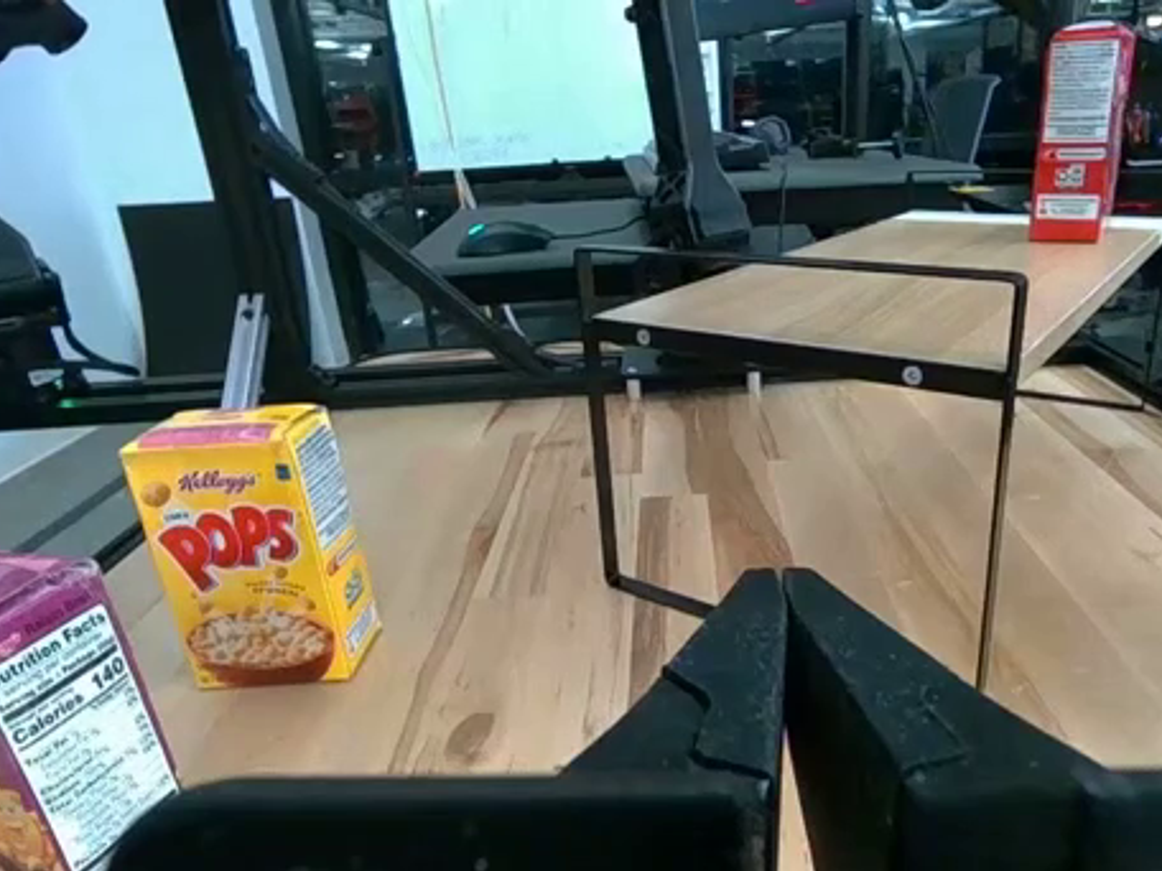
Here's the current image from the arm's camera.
### Longest side of the yellow box near x=238, y=485 — how long? A rough figure will do.
I make the yellow box near x=238, y=485 about 13cm.

### Figure out whether the yellow box near x=238, y=485 or the Raisin Bran box near x=21, y=747 is nearer the camera.
the Raisin Bran box

### How long would a straight line from the yellow box near x=238, y=485 to the red box near x=1086, y=62 be? A rough figure will do.
50cm

